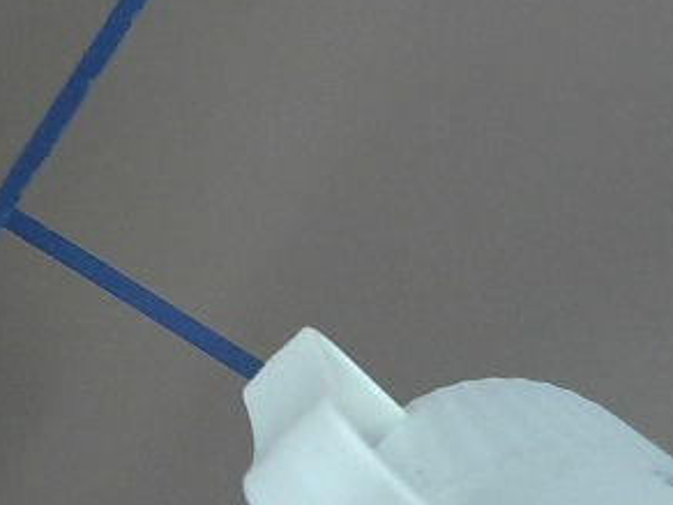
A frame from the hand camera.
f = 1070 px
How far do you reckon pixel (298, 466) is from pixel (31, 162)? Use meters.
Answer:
Approximately 0.319 m.
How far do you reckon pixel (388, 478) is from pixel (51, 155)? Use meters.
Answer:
Approximately 0.322 m.
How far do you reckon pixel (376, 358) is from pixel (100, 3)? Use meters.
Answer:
Approximately 0.191 m.
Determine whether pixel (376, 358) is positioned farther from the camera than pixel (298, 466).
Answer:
yes
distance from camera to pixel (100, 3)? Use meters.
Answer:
0.435 m.
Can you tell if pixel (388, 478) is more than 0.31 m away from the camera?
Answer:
no
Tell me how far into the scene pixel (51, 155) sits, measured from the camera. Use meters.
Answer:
It's about 0.445 m away.
